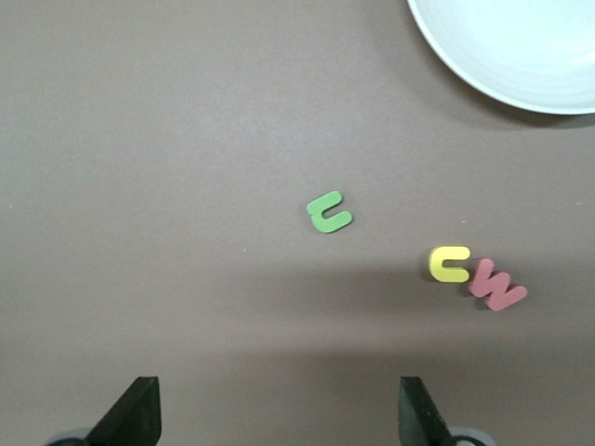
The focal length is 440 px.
**Question:** distance from camera to the yellow arch @ (438,264)?
A: 27.8 centimeters
B: 46.8 centimeters
**Answer:** A: 27.8 centimeters

**Question:** I need to know which of the surface at (310,296) and the surface at (101,434) is farther from the camera.
A: the surface at (101,434)
B: the surface at (310,296)
**Answer:** B: the surface at (310,296)

**Question:** If I drew a straight line from the surface at (310,296) to the surface at (382,82), how long would it be?
A: 14.7 centimeters
B: 22.2 centimeters
**Answer:** A: 14.7 centimeters

